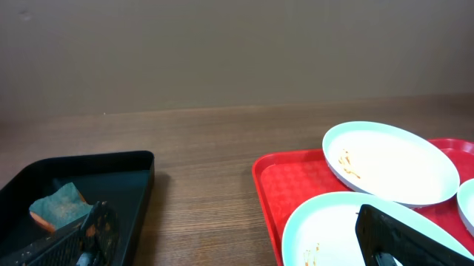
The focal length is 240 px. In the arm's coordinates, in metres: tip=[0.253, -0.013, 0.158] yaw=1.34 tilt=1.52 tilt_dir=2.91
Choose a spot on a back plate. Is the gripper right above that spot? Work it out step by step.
Back plate: pixel (389, 162)
Spot straight below the gripper: below the picture
Offset right in the picture ≈ 0.239 m
Offset up in the picture ≈ 0.242 m
Picture right, in the arm's axes = (cos(yaw), sin(yaw)) = (cos(1.34), sin(1.34)) = (0.229, 0.973)
Picture up, in the arm's axes = (-sin(yaw), cos(yaw)) = (-0.973, 0.229)
Move = offset right · picture right + offset up · picture up = 0.239 · (0.229, 0.973) + 0.242 · (-0.973, 0.229) = (-0.181, 0.288) m
Target = tip + move = (0.253, -0.013) + (-0.181, 0.288) = (0.072, 0.275) m
Length of the move = √((-0.181)² + 0.288²) = 0.340 m
Lined up (within 0.02 m)? 0.340 ≥ 0.02, so no
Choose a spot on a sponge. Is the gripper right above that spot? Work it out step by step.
Sponge: pixel (60, 207)
Spot straight below the gripper: below the picture
Offset right in the picture ≈ -0.211 m
Offset up in the picture ≈ 0.135 m
Picture right, in the arm's axes = (cos(yaw), sin(yaw)) = (cos(1.34), sin(1.34)) = (0.229, 0.973)
Picture up, in the arm's axes = (-sin(yaw), cos(yaw)) = (-0.973, 0.229)
Move = offset right · picture right + offset up · picture up = -0.211 · (0.229, 0.973) + 0.135 · (-0.973, 0.229) = (-0.180, -0.174) m
Target = tip + move = (0.253, -0.013) + (-0.180, -0.174) = (0.073, -0.187) m
Length of the move = √((-0.180)² + (-0.174)²) = 0.250 m
Lined up (within 0.02 m)? 0.250 ≥ 0.02, so no
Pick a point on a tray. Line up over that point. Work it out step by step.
Tray: pixel (278, 184)
Spot straight below the gripper: below the picture
Offset right in the picture ≈ 0.057 m
Offset up in the picture ≈ 0.207 m
Picture right, in the arm's axes = (cos(yaw), sin(yaw)) = (cos(1.34), sin(1.34)) = (0.229, 0.973)
Picture up, in the arm's axes = (-sin(yaw), cos(yaw)) = (-0.973, 0.229)
Move = offset right · picture right + offset up · picture up = 0.057 · (0.229, 0.973) + 0.207 · (-0.973, 0.229) = (-0.188, 0.103) m
Target = tip + move = (0.253, -0.013) + (-0.188, 0.103) = (0.065, 0.090) m
Length of the move = √((-0.188)² + 0.103²) = 0.214 m
Lined up already (within 0.02 m)? 0.214 ≥ 0.02, so no
